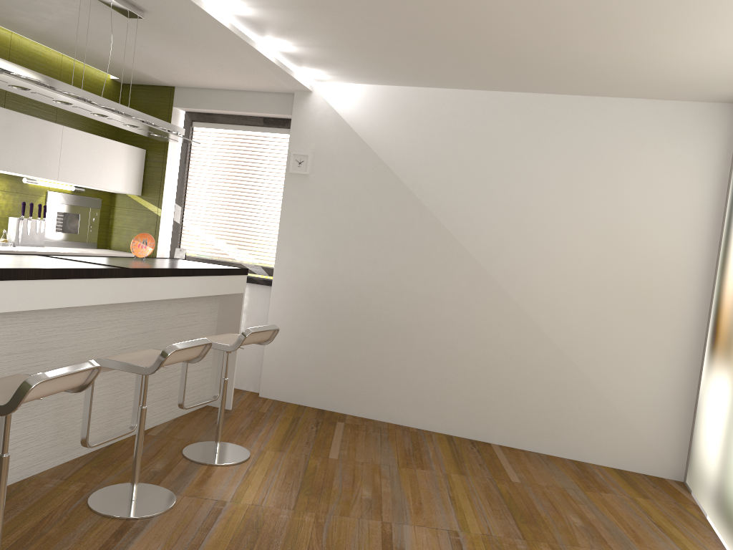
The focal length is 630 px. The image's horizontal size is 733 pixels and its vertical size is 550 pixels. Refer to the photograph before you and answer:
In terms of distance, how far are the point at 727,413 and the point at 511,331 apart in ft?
5.28

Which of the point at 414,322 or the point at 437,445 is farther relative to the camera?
the point at 414,322

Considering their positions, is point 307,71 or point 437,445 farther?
point 307,71

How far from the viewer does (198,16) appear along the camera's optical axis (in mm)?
3805

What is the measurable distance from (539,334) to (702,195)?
1.54m

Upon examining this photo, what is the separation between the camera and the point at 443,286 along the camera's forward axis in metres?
5.11

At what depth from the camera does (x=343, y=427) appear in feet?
16.2

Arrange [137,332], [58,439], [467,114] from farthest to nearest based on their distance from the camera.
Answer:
1. [467,114]
2. [137,332]
3. [58,439]

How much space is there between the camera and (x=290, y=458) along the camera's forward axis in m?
4.11

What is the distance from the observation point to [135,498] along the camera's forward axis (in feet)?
10.5

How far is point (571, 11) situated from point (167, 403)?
3592 mm

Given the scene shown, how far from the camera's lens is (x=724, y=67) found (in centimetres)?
382

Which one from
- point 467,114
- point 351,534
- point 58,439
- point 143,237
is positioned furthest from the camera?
point 467,114

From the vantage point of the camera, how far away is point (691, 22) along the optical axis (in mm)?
3223

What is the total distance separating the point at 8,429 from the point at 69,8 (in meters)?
2.80

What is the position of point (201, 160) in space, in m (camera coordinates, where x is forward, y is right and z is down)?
(6.04, -1.57, -1.09)

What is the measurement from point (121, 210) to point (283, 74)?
224 cm

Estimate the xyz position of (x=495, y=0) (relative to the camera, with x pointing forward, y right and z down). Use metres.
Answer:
(3.25, 0.66, -1.41)

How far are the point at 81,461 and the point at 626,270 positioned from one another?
3890mm

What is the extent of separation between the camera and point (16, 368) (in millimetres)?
3163

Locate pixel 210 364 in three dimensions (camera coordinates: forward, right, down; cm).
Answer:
(506, -124, 71)

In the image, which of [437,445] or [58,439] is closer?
[58,439]

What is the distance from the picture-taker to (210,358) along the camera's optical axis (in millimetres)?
5037
